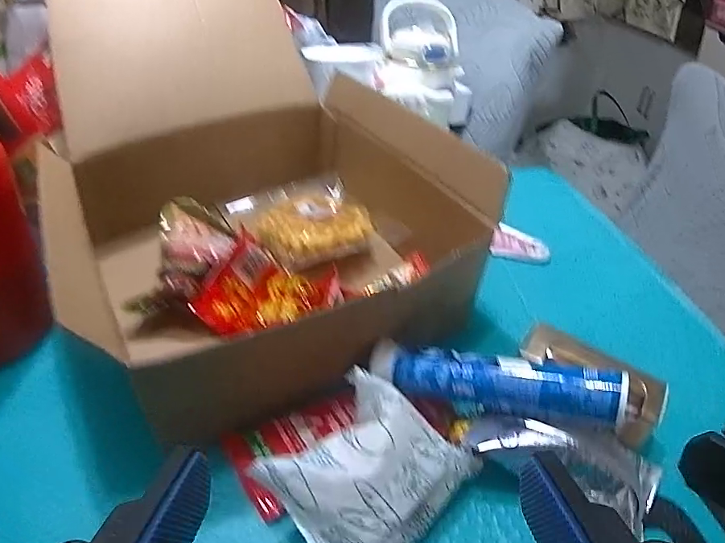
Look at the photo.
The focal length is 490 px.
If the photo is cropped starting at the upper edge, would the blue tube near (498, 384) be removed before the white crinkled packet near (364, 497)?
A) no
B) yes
B)
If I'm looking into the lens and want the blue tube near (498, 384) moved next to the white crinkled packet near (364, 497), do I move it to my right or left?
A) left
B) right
B)
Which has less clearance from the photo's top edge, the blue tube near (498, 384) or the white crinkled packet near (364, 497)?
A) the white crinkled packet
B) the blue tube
B)
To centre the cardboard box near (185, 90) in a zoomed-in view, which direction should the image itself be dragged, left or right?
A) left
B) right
B)
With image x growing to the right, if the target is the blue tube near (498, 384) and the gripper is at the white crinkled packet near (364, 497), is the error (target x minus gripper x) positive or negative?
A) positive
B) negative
A)
